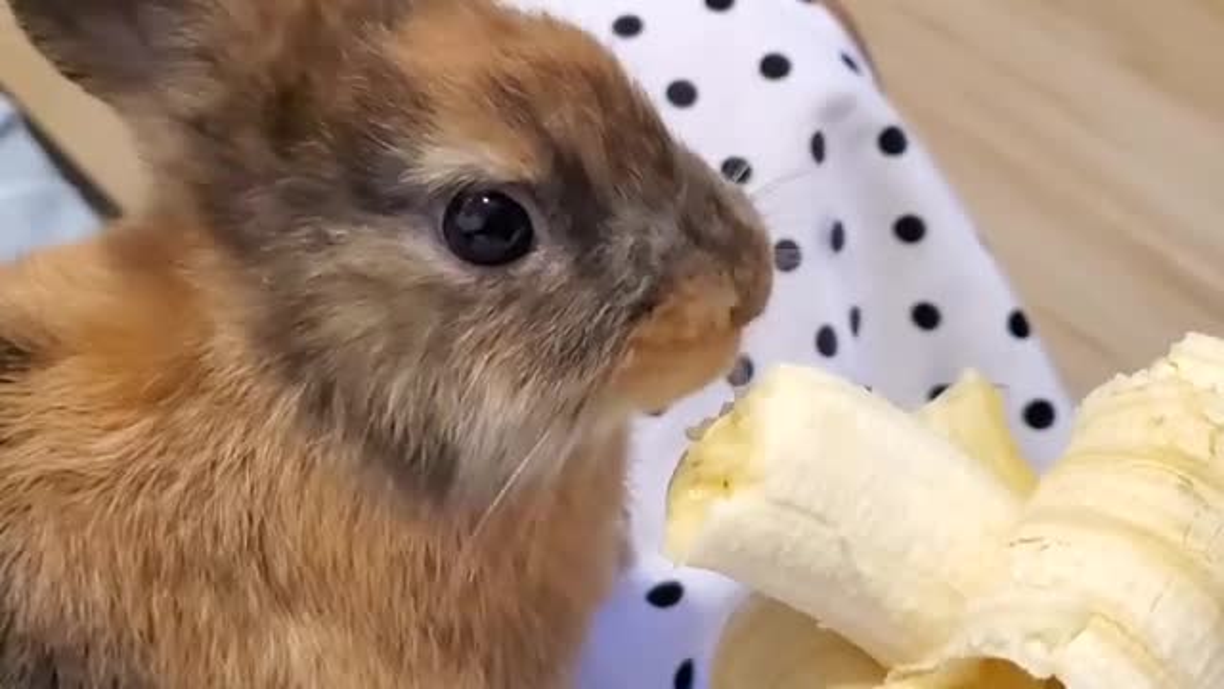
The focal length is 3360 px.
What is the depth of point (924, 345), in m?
0.625
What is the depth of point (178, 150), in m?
0.502
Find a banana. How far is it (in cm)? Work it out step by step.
Location: (838, 511)
Edge pixels: (689, 450), (987, 573)
Size in the image = √((987 − 689)² + (573 − 450)²) = 322 px
Physical size ≈ 4.9 cm
Distance = focal length × physical size / size in the image = 3360 × 4.9 / 322 = 51.1 cm
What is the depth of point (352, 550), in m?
0.521
